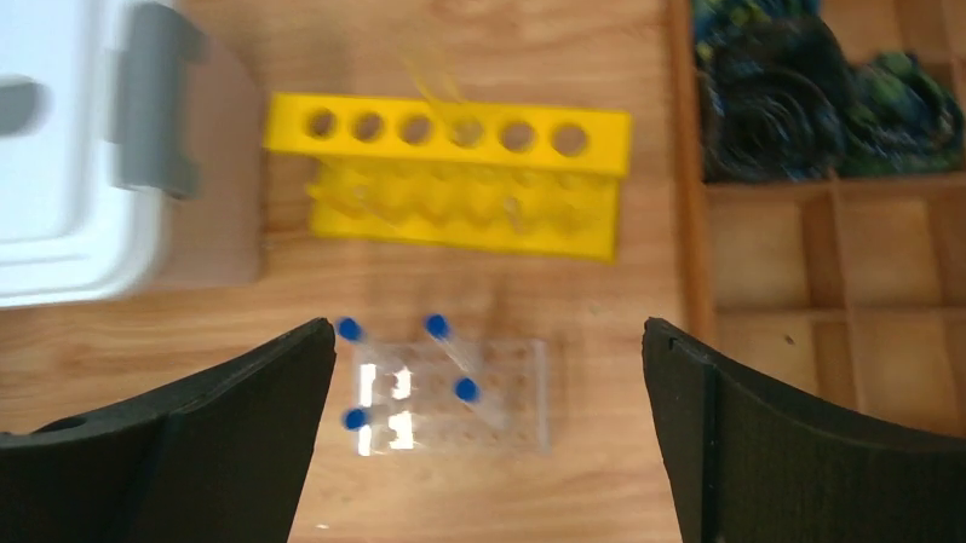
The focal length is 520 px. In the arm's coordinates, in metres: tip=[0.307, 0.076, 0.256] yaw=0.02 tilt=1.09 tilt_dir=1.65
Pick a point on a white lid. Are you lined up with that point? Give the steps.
White lid: at (80, 224)
Spot straight below the gripper: (539, 360)
Gap right in the image ≈ -0.230 m
Gap up in the image ≈ 0.065 m
Image right, in the arm's axes = (cos(yaw), sin(yaw)) = (cos(0.02), sin(0.02)) = (1.000, 0.020)
Image up, in the arm's axes = (-sin(yaw), cos(yaw)) = (-0.020, 1.000)
Move = gap right × image right + gap up × image up = -0.230 × (1.000, 0.020) + 0.065 × (-0.020, 1.000) = (-0.231, 0.060) m
Goal = tip + move = (0.307, 0.076) + (-0.231, 0.060) = (0.076, 0.136) m
Length of the move = √((-0.231)² + 0.060²) = 0.239 m
Lined up (within 0.02 m)? 0.239 ≥ 0.02, so no
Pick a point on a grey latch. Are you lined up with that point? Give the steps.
Grey latch: at (165, 38)
Spot straight below the gripper: (539, 360)
Gap right in the image ≈ -0.197 m
Gap up in the image ≈ 0.171 m
Image right, in the arm's axes = (cos(yaw), sin(yaw)) = (cos(0.02), sin(0.02)) = (1.000, 0.020)
Image up, in the arm's axes = (-sin(yaw), cos(yaw)) = (-0.020, 1.000)
Move = gap right × image right + gap up × image up = -0.197 × (1.000, 0.020) + 0.171 × (-0.020, 1.000) = (-0.200, 0.167) m
Goal = tip + move = (0.307, 0.076) + (-0.200, 0.167) = (0.107, 0.243) m
Length of the move = √((-0.200)² + 0.167²) = 0.261 m
Lined up (within 0.02 m)? 0.261 ≥ 0.02, so no
